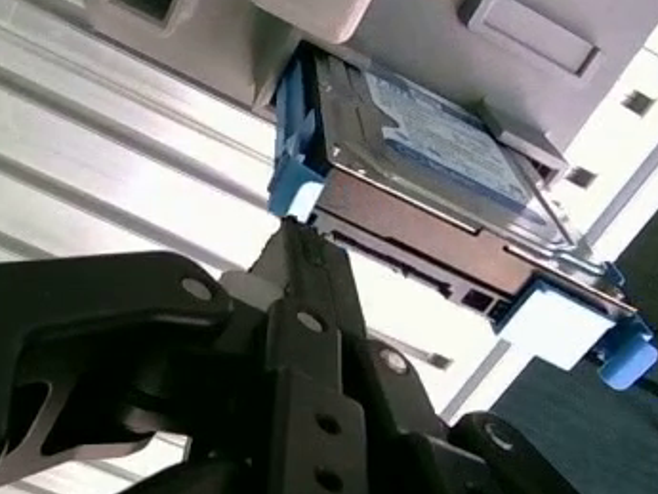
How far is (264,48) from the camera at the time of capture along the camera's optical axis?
0.331 metres

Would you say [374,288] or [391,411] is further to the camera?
[374,288]

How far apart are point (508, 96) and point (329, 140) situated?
0.157 m

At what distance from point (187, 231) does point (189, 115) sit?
59mm

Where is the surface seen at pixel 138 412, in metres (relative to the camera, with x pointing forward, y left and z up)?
(0.106, 0.028, -0.024)

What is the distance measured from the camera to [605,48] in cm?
33.6

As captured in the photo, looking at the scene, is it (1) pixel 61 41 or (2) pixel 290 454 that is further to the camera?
(1) pixel 61 41

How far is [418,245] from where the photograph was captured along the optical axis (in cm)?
20.9

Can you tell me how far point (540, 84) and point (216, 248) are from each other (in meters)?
0.166

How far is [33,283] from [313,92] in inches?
6.88

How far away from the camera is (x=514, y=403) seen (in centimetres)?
143.9

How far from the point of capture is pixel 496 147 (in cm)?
30.7

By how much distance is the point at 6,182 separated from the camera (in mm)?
355

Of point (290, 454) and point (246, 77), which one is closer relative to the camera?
point (290, 454)

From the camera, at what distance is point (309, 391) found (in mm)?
97

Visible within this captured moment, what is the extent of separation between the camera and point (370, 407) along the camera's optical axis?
4.43 inches

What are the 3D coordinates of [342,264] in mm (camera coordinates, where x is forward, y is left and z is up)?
(150, -2, -4)

